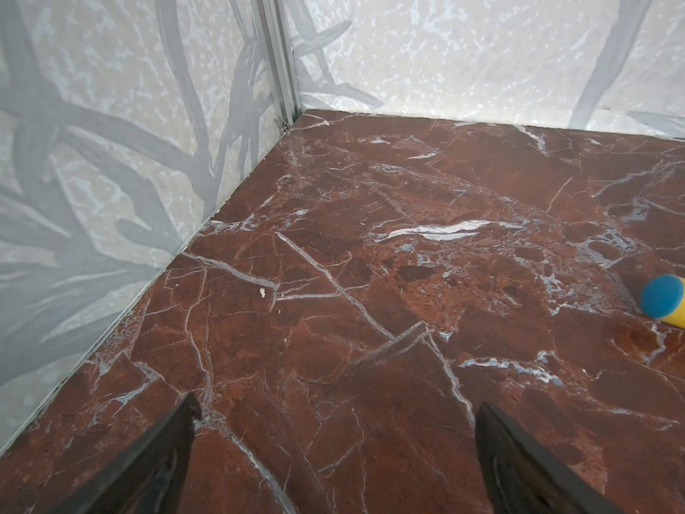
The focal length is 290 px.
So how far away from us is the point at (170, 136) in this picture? Approximately 0.300 m
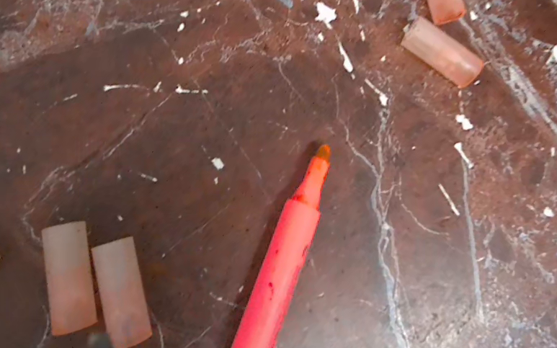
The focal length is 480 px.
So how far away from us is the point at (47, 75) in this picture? Approximately 0.200 m
